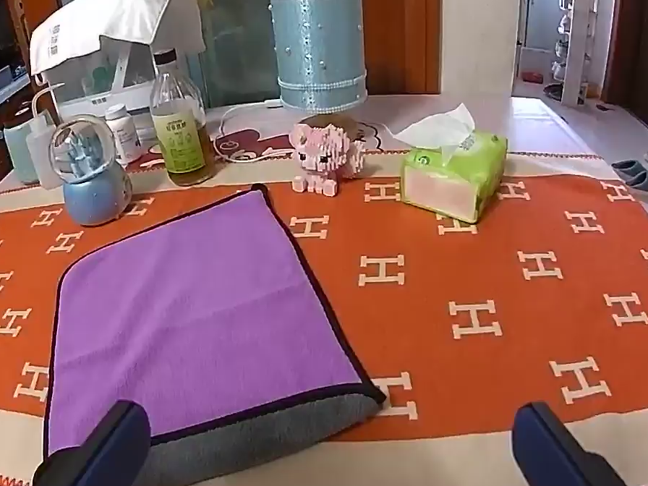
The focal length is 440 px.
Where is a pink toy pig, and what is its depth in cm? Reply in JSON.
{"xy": [327, 155], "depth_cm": 54.0}
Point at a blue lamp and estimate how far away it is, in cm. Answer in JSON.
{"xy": [319, 41], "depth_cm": 54.2}
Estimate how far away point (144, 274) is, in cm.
46.8
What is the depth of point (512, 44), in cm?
74.8
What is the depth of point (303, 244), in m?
0.496
